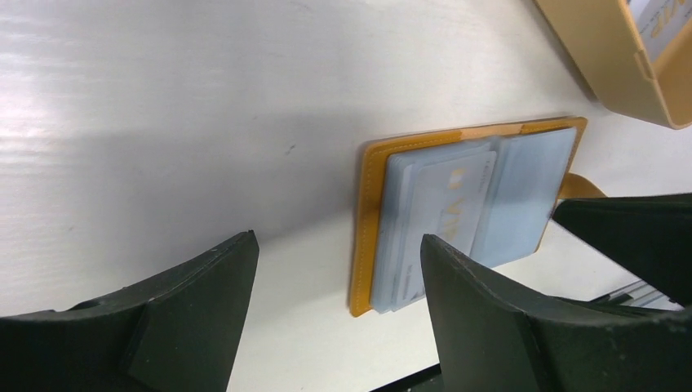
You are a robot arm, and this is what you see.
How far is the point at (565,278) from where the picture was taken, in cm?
34.0
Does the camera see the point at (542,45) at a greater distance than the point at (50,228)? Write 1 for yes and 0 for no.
1
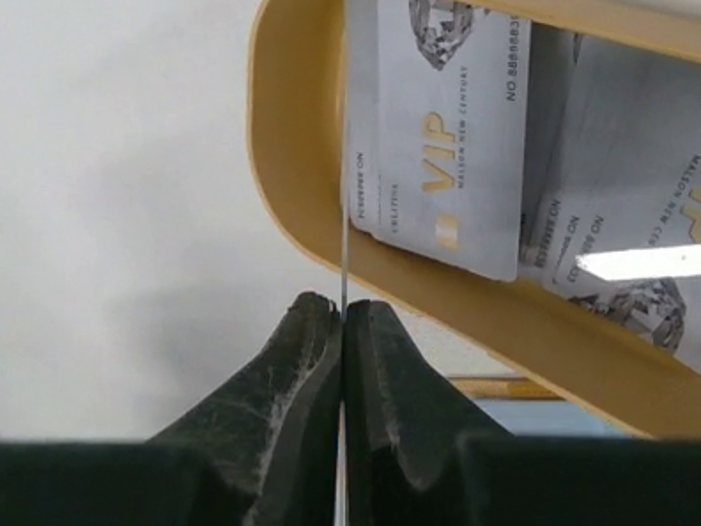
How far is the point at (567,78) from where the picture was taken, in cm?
21.3
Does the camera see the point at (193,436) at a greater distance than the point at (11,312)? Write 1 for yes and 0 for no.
0
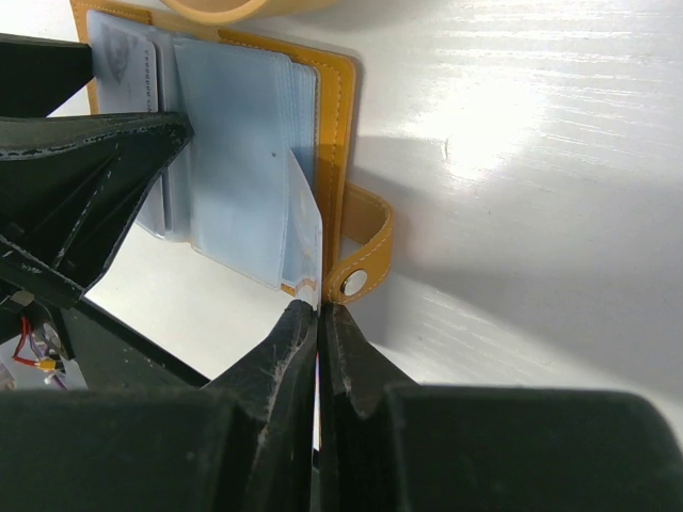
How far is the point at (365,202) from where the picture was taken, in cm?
15.8
